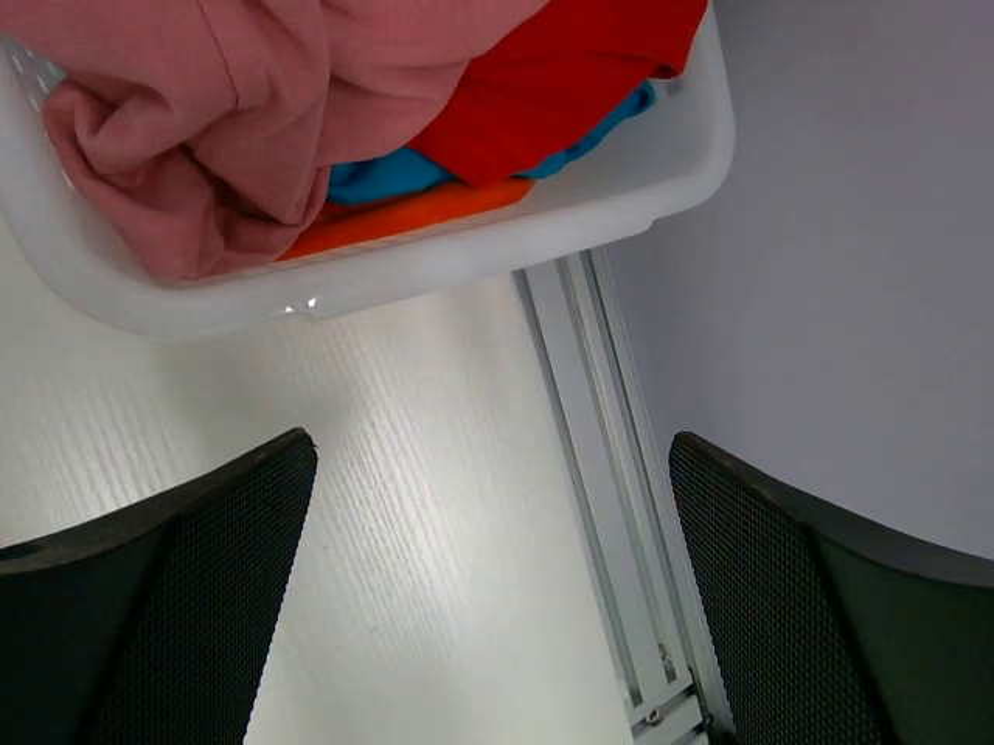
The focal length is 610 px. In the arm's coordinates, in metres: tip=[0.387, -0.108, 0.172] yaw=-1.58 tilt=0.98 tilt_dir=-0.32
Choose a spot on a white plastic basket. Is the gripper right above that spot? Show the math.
White plastic basket: pixel (663, 162)
Going straight down, the gripper lands at: (358, 420)
Gap right in the image ≈ 0.116 m
Gap up in the image ≈ 0.115 m
Image right, in the arm's axes = (cos(yaw), sin(yaw)) = (cos(-1.58), sin(-1.58)) = (-0.009, -1.000)
Image up, in the arm's axes = (-sin(yaw), cos(yaw)) = (1.000, -0.009)
Move = gap right × image right + gap up × image up = 0.116 × (-0.009, -1.000) + 0.115 × (1.000, -0.009) = (0.114, -0.117) m
Goal = tip + move = (0.387, -0.108) + (0.114, -0.117) = (0.501, -0.225) m
Distance to move = √(0.114² + (-0.117)²) = 0.163 m
Lined up (within 0.02 m)? 0.163 ≥ 0.02, so no
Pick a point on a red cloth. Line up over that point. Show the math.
Red cloth: pixel (525, 101)
Going straight down, the gripper lands at: (358, 420)
Gap right in the image ≈ 0.040 m
Gap up in the image ≈ 0.120 m
Image right, in the arm's axes = (cos(yaw), sin(yaw)) = (cos(-1.58), sin(-1.58)) = (-0.009, -1.000)
Image up, in the arm's axes = (-sin(yaw), cos(yaw)) = (1.000, -0.009)
Move = gap right × image right + gap up × image up = 0.040 × (-0.009, -1.000) + 0.120 × (1.000, -0.009) = (0.120, -0.041) m
Goal = tip + move = (0.387, -0.108) + (0.120, -0.041) = (0.507, -0.149) m
Distance to move = √(0.120² + (-0.041)²) = 0.127 m
Lined up to begin with (within 0.02 m)? 0.127 ≥ 0.02, so no
